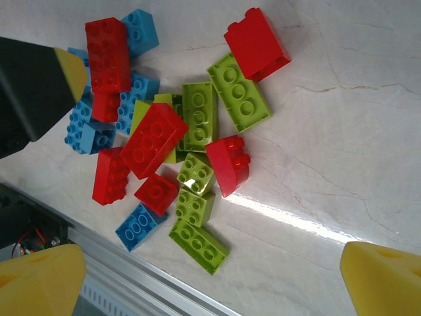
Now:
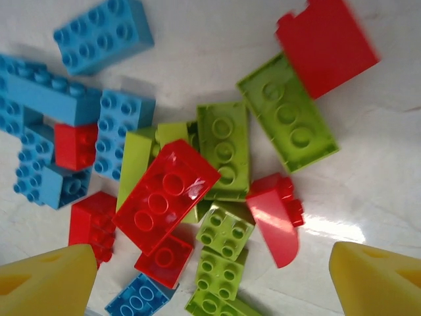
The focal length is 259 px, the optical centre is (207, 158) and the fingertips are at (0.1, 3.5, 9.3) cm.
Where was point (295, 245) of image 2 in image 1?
[235, 181]
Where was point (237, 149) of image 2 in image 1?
[207, 115]
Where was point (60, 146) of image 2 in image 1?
[95, 109]
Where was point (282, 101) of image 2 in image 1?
[235, 82]
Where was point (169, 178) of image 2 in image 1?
[154, 126]
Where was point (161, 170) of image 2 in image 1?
[150, 121]
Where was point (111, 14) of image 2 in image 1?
[130, 24]
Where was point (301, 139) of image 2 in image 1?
[248, 110]
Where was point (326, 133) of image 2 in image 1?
[263, 105]
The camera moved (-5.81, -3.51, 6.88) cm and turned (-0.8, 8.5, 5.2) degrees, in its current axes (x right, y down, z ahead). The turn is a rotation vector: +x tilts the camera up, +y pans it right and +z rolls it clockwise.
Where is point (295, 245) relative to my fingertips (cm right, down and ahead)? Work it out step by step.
Match in image 1: (235, 181)
Lens distortion: small
With the camera's turn undone = (235, 181) rotated by (0.8, -8.5, -5.2) degrees = (198, 176)
Disparity in x = 198 - 295 = -97 px
Pixels from centre = 198 - 207 = -9 px
Depth = (focal length * move right - pixels from centre * move ahead) / disparity = (259 * (-5.81) - (-9) * 6.88) / (-97) = (-1504.79 - (-61.92)) / (-97) = -1442.87 / (-97) = 14.9 cm
Right of the camera = (x - centre x) * depth / focal length = (295 - 207) * 14.9 / 259 = 5.1 cm
Down from the camera = (y - centre y) * depth / focal length = (245 - 158) * 14.9 / 259 = 5.0 cm
From the fingertips = (right, down, depth) - fingertips = (5.1, 5.0, 14.9) - (0.1, 3.5, 9.3) = (5.0, 1.5, 5.6) cm
Between the fingers? no
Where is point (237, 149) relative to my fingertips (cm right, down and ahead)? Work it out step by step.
Match in image 1: (207, 115)
Lens distortion: small
With the camera's turn undone = (207, 115) rotated by (0.8, -8.5, -5.2) degrees = (164, 113)
Disparity in x = 164 - 237 = -73 px
Pixels from centre = 164 - 207 = -43 px
Depth = (focal length * move right - pixels from centre * move ahead) / disparity = (259 * (-5.81) - (-43) * 6.88) / (-73) = (-1504.79 - (-295.84)) / (-73) = -1208.95 / (-73) = 16.6 cm
Right of the camera = (x - centre x) * depth / focal length = (237 - 207) * 16.6 / 259 = 1.9 cm
Down from the camera = (y - centre y) * depth / focal length = (149 - 158) * 16.6 / 259 = -0.6 cm
From the fingertips = (right, down, depth) - fingertips = (1.9, -0.6, 16.6) - (0.1, 3.5, 9.3) = (1.8, -4.1, 7.3) cm
Between the fingers? no
